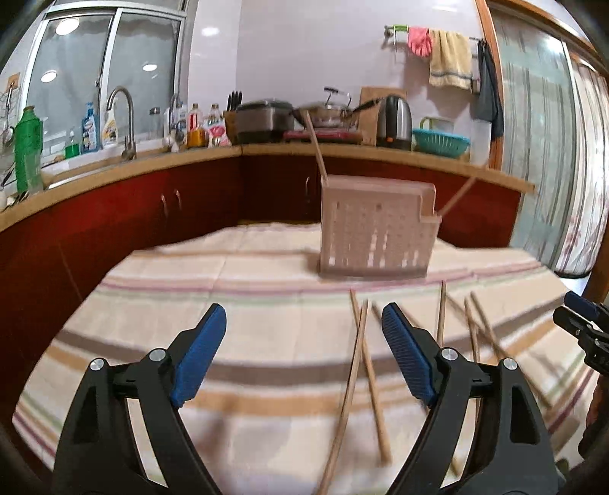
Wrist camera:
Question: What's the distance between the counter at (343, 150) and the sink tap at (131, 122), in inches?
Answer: Just about 39.3 in.

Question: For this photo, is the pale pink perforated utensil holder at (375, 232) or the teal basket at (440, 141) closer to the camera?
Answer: The nearer one is the pale pink perforated utensil holder.

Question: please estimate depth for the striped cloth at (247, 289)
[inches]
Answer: It's roughly 13.0 in from the lens.

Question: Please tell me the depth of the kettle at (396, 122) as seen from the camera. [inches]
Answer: It's 29.7 in away.

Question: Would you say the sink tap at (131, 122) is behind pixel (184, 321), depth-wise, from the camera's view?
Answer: Yes.

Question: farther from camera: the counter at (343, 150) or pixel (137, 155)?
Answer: Farther: pixel (137, 155)

